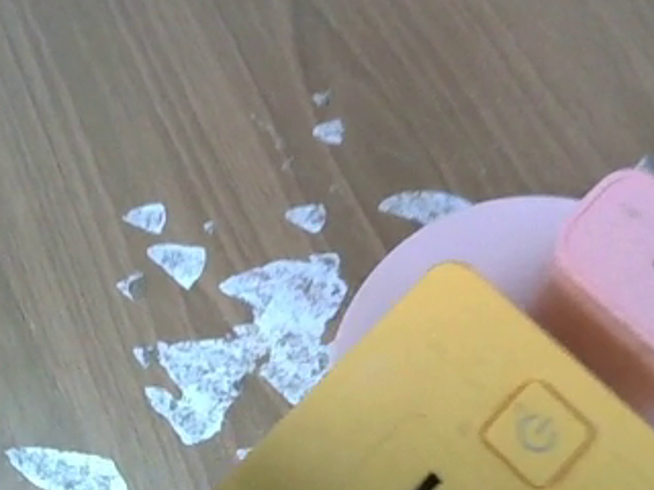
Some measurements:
Sweeping sideways from the photo's centre, which direction gets you to the round pink socket before you hit the edge, right or left?
[a] right
[b] left
=> a
The round pink socket would linger in the frame longest under a pan in which direction, right or left?
[a] right
[b] left
=> a
